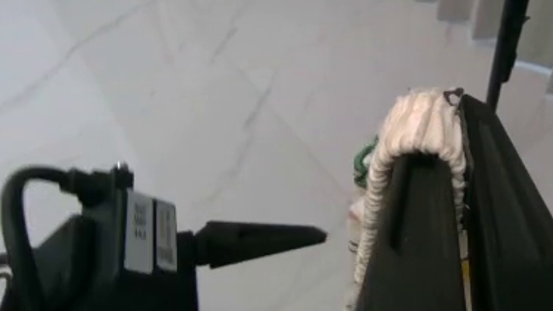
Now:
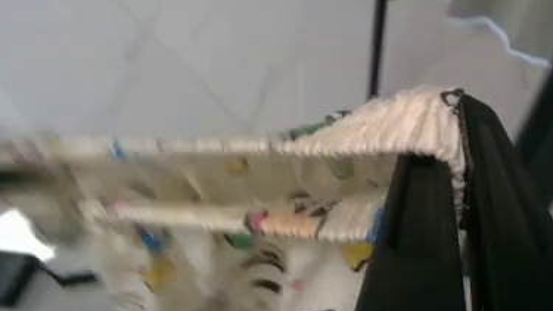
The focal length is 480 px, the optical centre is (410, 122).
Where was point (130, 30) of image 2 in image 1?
[249, 100]
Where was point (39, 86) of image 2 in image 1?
[169, 150]
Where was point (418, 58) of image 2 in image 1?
[518, 134]
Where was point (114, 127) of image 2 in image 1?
[230, 192]
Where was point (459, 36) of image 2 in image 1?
out of view
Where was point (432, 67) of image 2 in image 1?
[533, 144]
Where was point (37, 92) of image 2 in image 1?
[167, 155]
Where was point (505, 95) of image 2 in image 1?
out of view
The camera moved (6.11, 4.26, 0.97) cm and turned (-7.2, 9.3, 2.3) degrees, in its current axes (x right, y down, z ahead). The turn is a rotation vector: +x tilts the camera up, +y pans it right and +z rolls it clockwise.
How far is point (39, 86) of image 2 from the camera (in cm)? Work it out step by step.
In image 1: (169, 150)
Lens distortion: too large to triangulate
Estimated depth ≈ 120.1 cm
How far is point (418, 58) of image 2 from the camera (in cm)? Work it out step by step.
In image 1: (518, 134)
Lens distortion: small
Corrected for the turn = (518, 134) rotated by (7.2, -9.3, -2.3) degrees = (438, 71)
Shift in x = 438 - 418 = 20 px
Pixels from centre = 438 - 410 = 28 px
Depth = (focal length · move right - pixels from centre · move ahead) / shift = (480 · 6.11 - 28 · 0.97) / 20 = (2932.8 - 27.16) / 20 = 2905.64 / 20 = 145.3 cm
